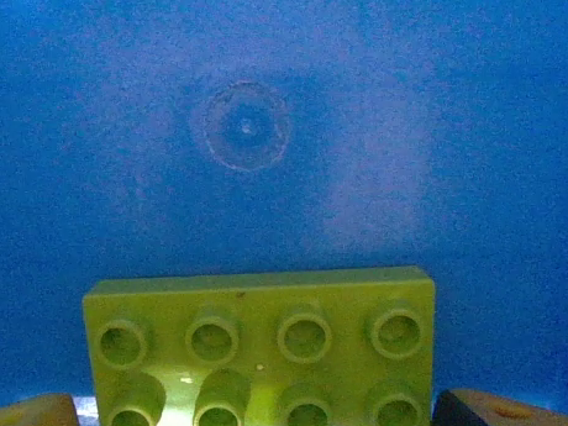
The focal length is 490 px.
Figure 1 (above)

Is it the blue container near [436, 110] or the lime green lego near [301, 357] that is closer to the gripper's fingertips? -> lime green lego
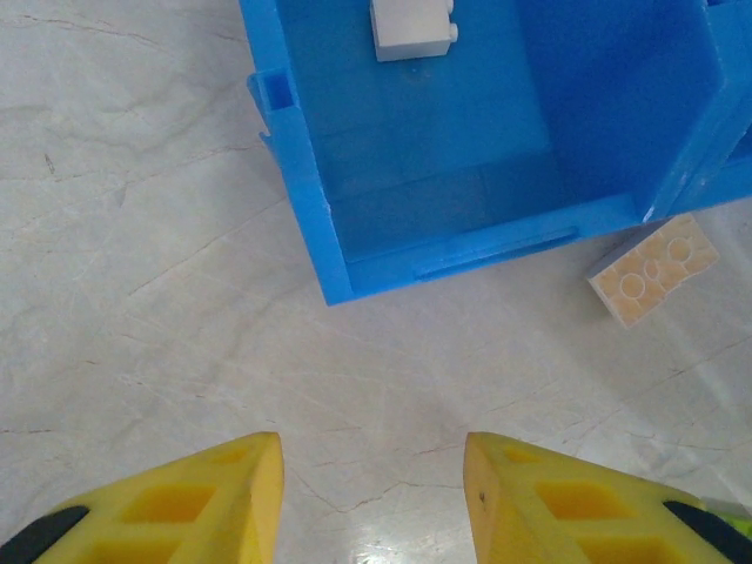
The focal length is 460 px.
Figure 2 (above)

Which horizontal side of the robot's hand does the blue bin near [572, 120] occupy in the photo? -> right
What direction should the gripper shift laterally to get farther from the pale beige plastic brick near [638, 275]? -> left
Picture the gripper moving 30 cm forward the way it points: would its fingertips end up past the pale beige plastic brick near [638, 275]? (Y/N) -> Y
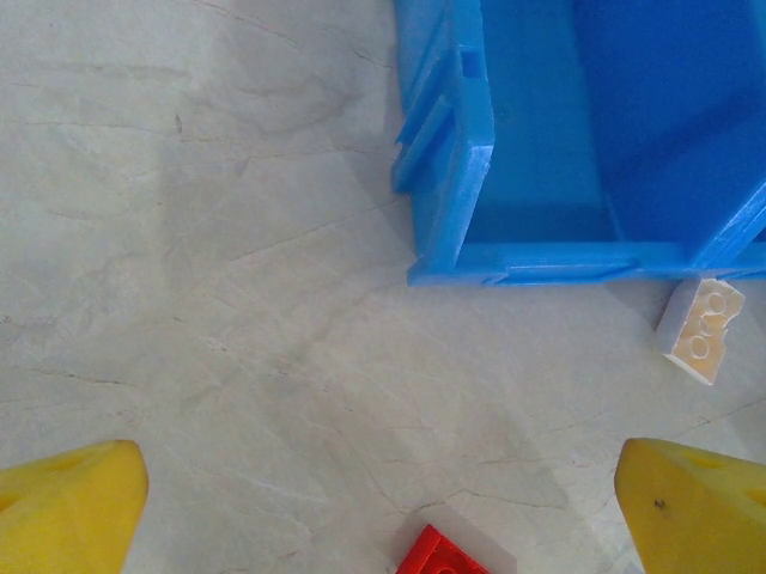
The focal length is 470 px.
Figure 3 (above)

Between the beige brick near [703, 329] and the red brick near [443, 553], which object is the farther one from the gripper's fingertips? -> beige brick
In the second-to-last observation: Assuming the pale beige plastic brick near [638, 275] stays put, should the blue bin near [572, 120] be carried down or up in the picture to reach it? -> down
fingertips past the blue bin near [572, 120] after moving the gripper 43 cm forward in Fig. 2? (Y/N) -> Y
